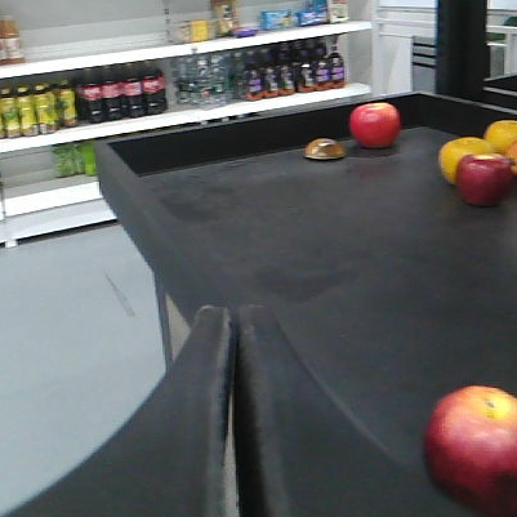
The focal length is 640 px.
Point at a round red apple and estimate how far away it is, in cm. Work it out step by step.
Position in the image: (374, 124)
Edges: (350, 125), (400, 125)
Size in pixels = 400 - 350 = 50 px
Actual size ≈ 9.4 cm
Distance = focal length * actual size / size in pixels = 640 * 9.4 / 50 = 120.3 cm
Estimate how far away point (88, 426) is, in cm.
156.6
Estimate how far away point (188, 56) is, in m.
2.991
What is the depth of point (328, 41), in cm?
324.4
